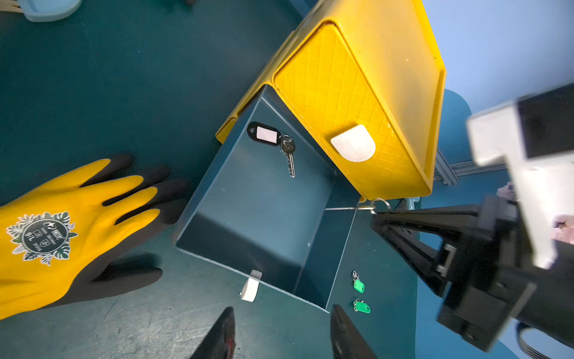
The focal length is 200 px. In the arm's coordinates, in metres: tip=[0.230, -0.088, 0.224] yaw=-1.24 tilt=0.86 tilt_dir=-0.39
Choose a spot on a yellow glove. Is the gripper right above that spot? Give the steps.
Yellow glove: pixel (78, 221)
Going straight down, the gripper lands at: (184, 251)
Error right in the picture ≈ -0.098 m
Error up in the picture ≈ 0.037 m
Picture right, in the arm's axes = (cos(yaw), sin(yaw)) = (cos(-1.24), sin(-1.24)) = (0.325, -0.946)
Picture up, in the arm's axes = (-sin(yaw), cos(yaw)) = (0.946, 0.325)
Move = error right * picture right + error up * picture up = -0.098 * (0.325, -0.946) + 0.037 * (0.946, 0.325) = (0.003, 0.105) m
Goal = tip + move = (0.230, -0.088) + (0.003, 0.105) = (0.233, 0.017) m
Distance to move = sqrt(0.003^2 + 0.105^2) = 0.105 m
Lined up (within 0.02 m)? 0.105 >= 0.02, so no
